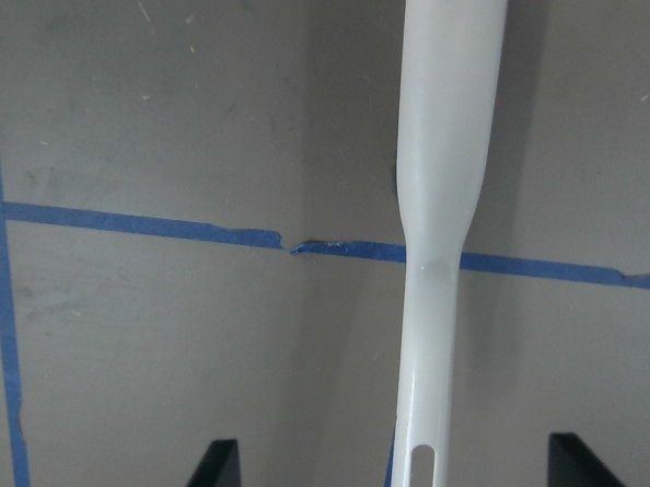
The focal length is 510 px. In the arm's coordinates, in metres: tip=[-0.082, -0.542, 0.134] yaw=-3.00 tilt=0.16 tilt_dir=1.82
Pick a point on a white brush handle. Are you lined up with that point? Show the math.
White brush handle: pixel (453, 37)
Where the gripper would land: (370, 306)
Offset right in the picture ≈ 0.031 m
Offset up in the picture ≈ 0.131 m
Picture right, in the arm's axes = (cos(yaw), sin(yaw)) = (cos(-3.00), sin(-3.00)) = (-0.990, -0.141)
Picture up, in the arm's axes = (-sin(yaw), cos(yaw)) = (0.141, -0.990)
Move = offset right × picture right + offset up × picture up = 0.031 × (-0.990, -0.141) + 0.131 × (0.141, -0.990) = (-0.012, -0.134) m
New position = tip + move = (-0.082, -0.542) + (-0.012, -0.134) = (-0.094, -0.676) m
Length of the move = √((-0.012)² + (-0.134)²) = 0.135 m
Lined up (within 0.02 m)? 0.135 ≥ 0.02, so no
